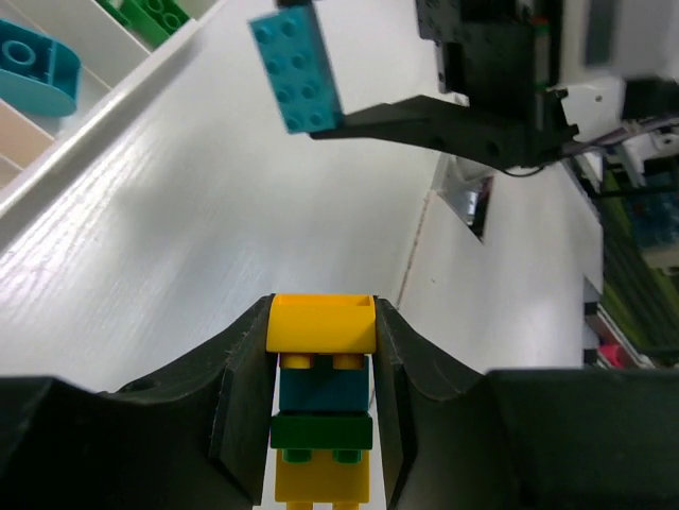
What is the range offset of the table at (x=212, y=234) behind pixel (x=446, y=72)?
Estimated 9.1 centimeters.
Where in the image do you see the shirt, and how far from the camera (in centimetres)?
No shirt in view, so I can't say.
